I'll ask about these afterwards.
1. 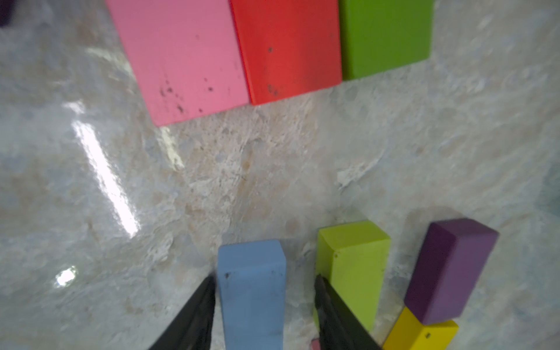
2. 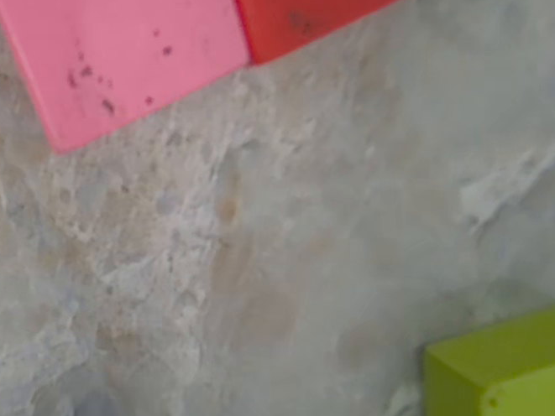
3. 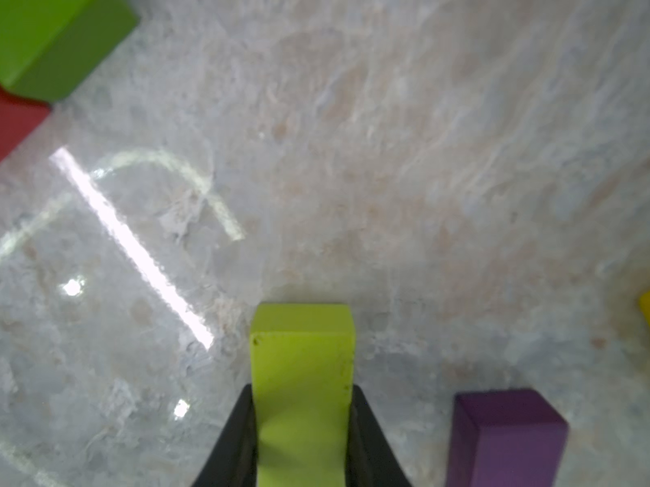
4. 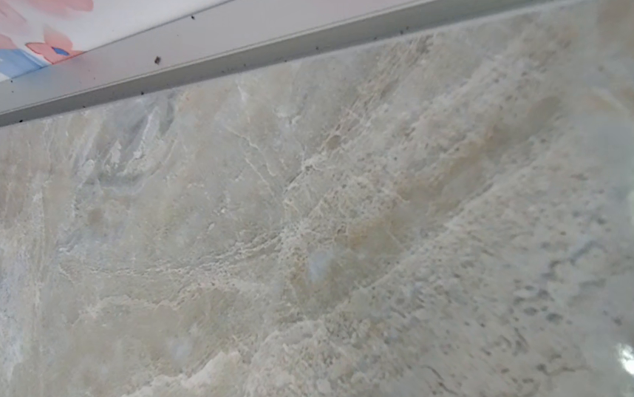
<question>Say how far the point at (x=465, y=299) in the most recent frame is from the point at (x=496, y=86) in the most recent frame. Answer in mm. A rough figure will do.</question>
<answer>47 millimetres</answer>
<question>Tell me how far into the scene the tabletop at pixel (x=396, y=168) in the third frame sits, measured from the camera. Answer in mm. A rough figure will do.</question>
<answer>80 millimetres</answer>
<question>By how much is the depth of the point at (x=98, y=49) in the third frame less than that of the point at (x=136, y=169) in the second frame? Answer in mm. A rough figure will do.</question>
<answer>33 millimetres</answer>
